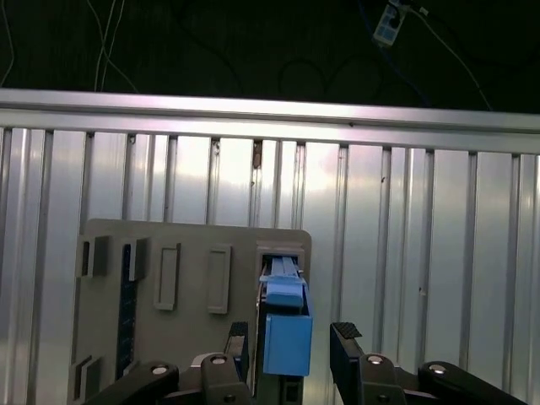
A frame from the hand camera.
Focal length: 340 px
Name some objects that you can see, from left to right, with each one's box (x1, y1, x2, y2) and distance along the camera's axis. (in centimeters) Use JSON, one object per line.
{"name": "gray plastic board", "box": [68, 219, 311, 403], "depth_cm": 29.2}
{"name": "blue plastic block", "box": [263, 284, 313, 376], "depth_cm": 14.8}
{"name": "white power strip", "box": [373, 0, 407, 47], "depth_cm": 113.9}

